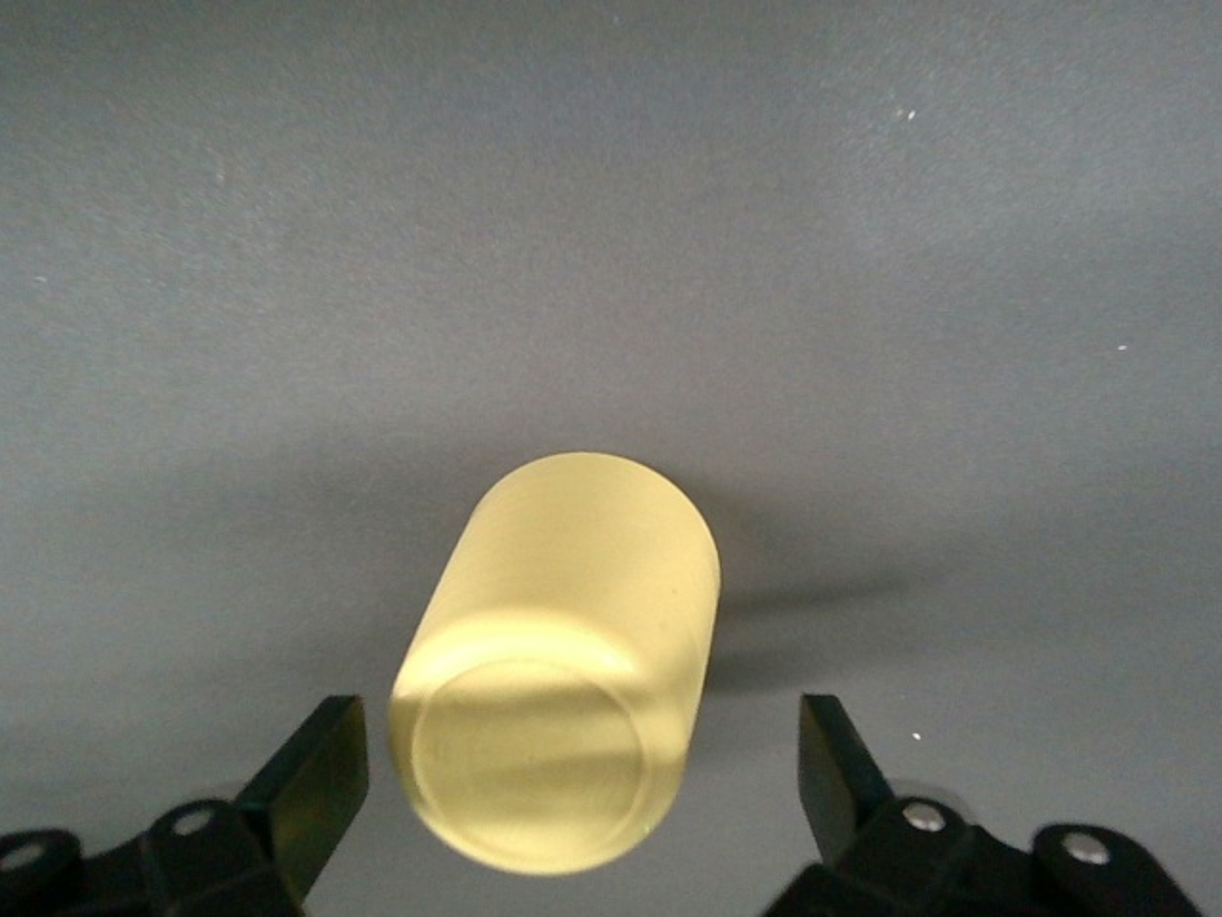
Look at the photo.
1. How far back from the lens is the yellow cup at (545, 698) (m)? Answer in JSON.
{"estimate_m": 0.126}
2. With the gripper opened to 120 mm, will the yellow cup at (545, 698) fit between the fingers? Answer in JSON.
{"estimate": true}
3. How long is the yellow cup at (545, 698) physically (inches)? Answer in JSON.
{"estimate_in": 3.9}
